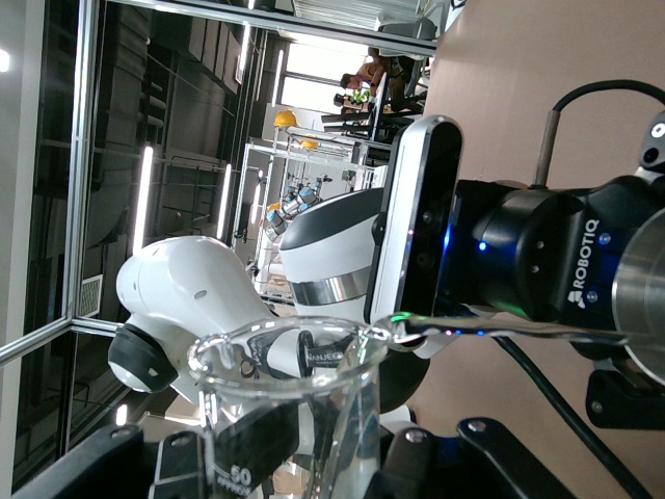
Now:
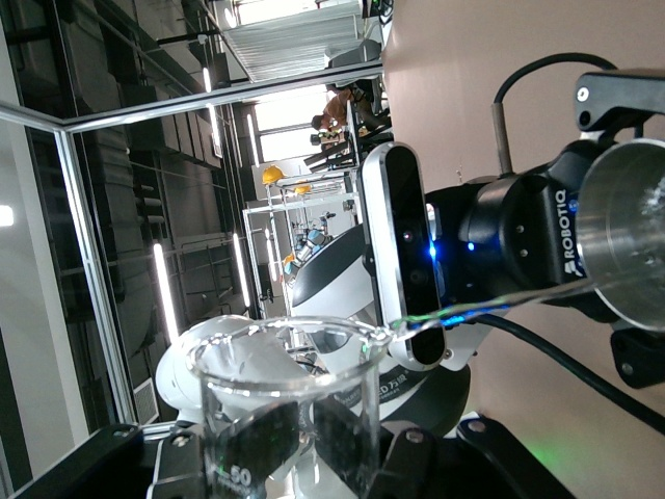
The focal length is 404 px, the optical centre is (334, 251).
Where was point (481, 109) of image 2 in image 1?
[525, 123]
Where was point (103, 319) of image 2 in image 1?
[75, 203]
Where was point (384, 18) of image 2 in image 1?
[457, 1]
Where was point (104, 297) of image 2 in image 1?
[82, 181]
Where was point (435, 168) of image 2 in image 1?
hidden
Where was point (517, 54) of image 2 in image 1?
[584, 85]
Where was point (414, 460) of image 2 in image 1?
on the gripper
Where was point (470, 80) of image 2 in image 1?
[523, 94]
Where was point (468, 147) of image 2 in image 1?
[495, 158]
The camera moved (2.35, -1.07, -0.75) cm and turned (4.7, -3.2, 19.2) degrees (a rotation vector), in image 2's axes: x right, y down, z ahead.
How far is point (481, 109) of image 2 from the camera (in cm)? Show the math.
Match in image 1: (525, 123)
Lens distortion: small
Without the rotation = (525, 123) rotated by (-4.7, 3.2, -19.2) degrees = (499, 97)
Parallax in x = 499 - 481 = 18 px
Pixels from centre = 499 - 334 = 165 px
Depth = (focal length * move right - pixels from centre * move ahead) / parallax = (404 * 2.35 - 165 * (-0.75)) / 18 = (949.4 - (-123.75)) / 18 = 1073.15 / 18 = 59.6 cm
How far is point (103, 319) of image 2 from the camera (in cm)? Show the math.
Match in image 1: (75, 203)
Lens distortion: small
Without the rotation = (75, 203) rotated by (-4.7, 3.2, -19.2) degrees = (109, 318)
Parallax in x = 109 - 103 = 6 px, too small to triangulate
Depth by eye: about 142.5 cm
